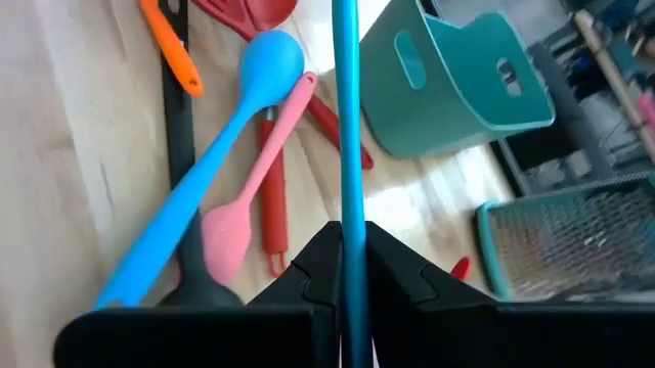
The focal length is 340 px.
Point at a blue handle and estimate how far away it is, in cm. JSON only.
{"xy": [141, 265], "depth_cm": 17.8}
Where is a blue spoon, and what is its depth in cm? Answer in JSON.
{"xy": [271, 66], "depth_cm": 28.2}
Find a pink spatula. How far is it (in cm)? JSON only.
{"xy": [226, 221], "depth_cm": 24.0}
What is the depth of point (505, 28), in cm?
48.5
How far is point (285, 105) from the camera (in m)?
0.29
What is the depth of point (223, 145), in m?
0.24
